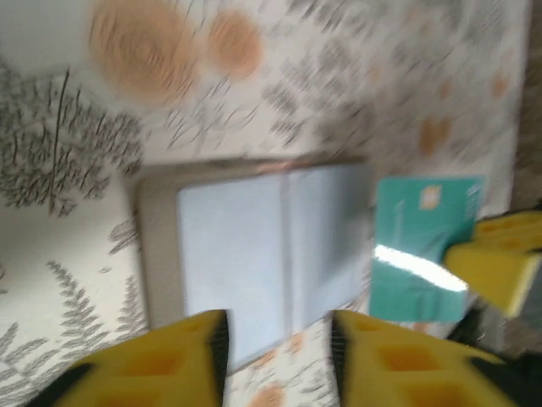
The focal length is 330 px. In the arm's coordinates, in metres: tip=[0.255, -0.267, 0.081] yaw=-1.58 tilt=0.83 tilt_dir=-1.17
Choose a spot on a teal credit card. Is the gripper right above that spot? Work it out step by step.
Teal credit card: pixel (426, 215)
Spot straight below the gripper: (178, 274)
Offset right in the picture ≈ 0.113 m
Offset up in the picture ≈ 0.015 m
Picture right, in the arm's axes = (cos(yaw), sin(yaw)) = (cos(-1.58), sin(-1.58)) = (-0.009, -1.000)
Picture up, in the arm's axes = (-sin(yaw), cos(yaw)) = (1.000, -0.009)
Move = offset right · picture right + offset up · picture up = 0.113 · (-0.009, -1.000) + 0.015 · (1.000, -0.009) = (0.014, -0.113) m
Goal = tip + move = (0.255, -0.267) + (0.014, -0.113) = (0.269, -0.380) m
Distance to move = √(0.014² + (-0.113)²) = 0.114 m
Lined up (within 0.02 m)? 0.114 ≥ 0.02, so no
